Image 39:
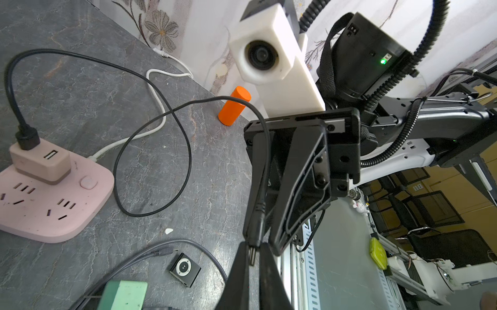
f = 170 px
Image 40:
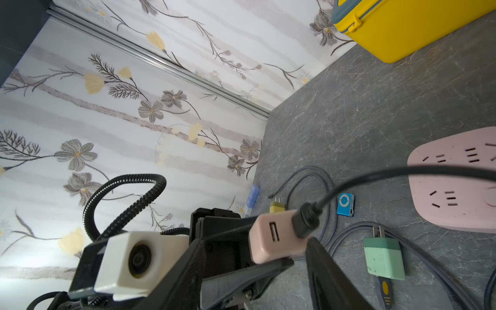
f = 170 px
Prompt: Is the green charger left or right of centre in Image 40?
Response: right

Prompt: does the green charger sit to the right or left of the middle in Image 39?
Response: left

